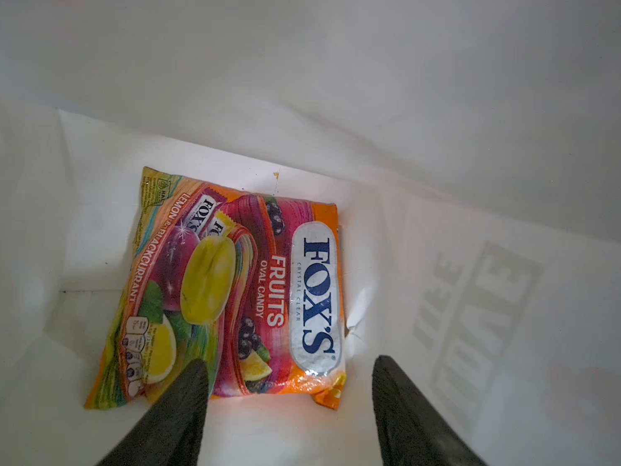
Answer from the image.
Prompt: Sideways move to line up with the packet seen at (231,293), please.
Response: Left: 1.5 inches

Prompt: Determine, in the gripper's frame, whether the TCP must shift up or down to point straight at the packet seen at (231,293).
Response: Down

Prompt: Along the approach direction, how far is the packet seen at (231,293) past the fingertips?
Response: About 3.4 inches

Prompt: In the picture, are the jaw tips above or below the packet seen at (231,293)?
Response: Below

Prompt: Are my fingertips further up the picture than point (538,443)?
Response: Yes

